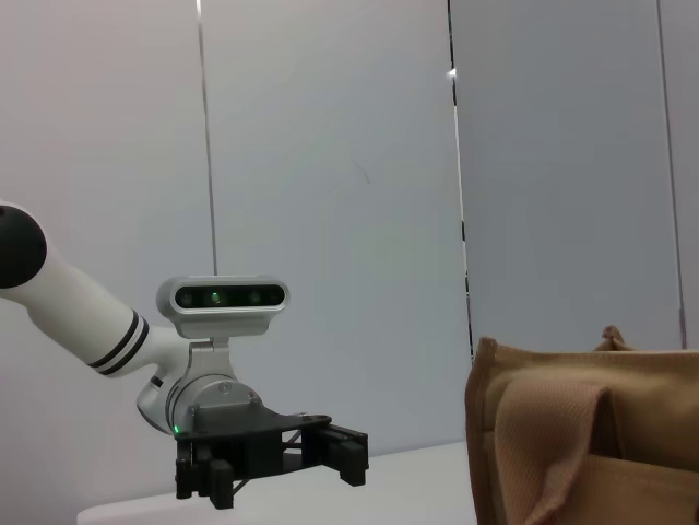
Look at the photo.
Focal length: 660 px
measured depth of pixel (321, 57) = 97cm.
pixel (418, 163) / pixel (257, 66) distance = 28cm.
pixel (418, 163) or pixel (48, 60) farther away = Pixel (418, 163).
